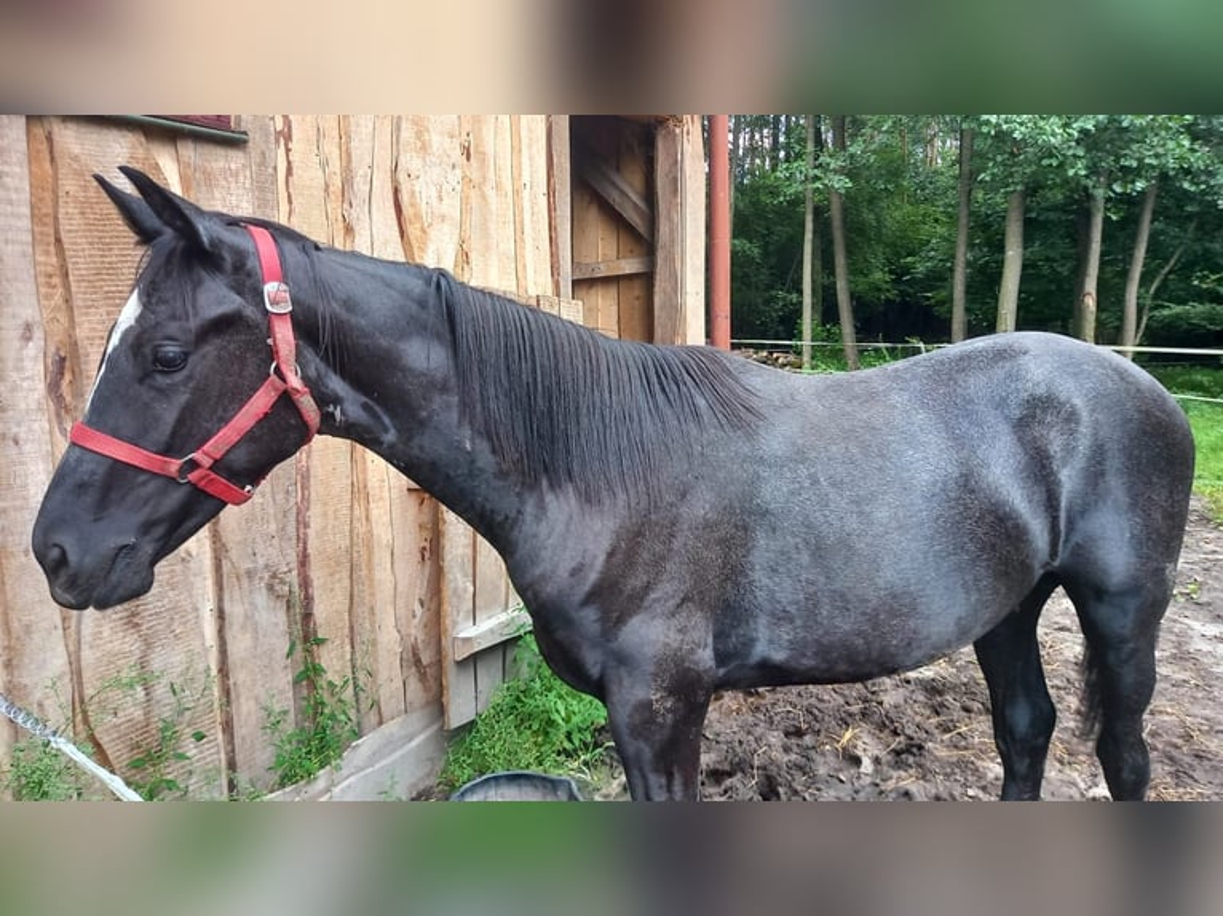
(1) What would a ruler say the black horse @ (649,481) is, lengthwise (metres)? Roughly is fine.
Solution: 2.15 m, roughly.
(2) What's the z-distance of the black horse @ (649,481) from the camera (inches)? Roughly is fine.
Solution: The black horse @ (649,481) sits about 65 in away.
